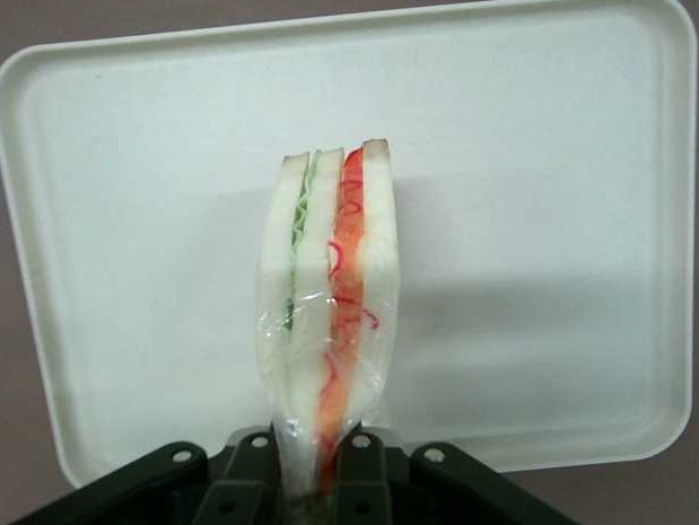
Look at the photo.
**Question:** From where the camera is, is the spot at pixel (454, 337) the more distant one compared to the spot at pixel (271, 499)? Reply YES or NO.
**Answer:** YES

**Question:** I'd like the distance from the camera to the spot at pixel (195, 507). No need to be exact. Reply in plain English.
**Answer:** About 10 centimetres.

**Question:** I want to know how far the spot at pixel (181, 178) is from the camera. No need to be exact. Reply in plain English.
**Answer:** Somewhere near 25 centimetres.

**Question:** Estimate depth: the spot at pixel (573, 434). No need to be exact. Reply in plain English.
**Answer:** 27 centimetres, roughly.

**Question:** Please report the distance between the lens and the spot at pixel (203, 436). No need to be exact. Reply in plain English.
**Answer:** The spot at pixel (203, 436) sits about 27 centimetres away.

**Question:** Along the viewing direction, how far away is the spot at pixel (514, 31)? No need to be exact. Reply in plain English.
**Answer:** It's roughly 24 centimetres from the lens.

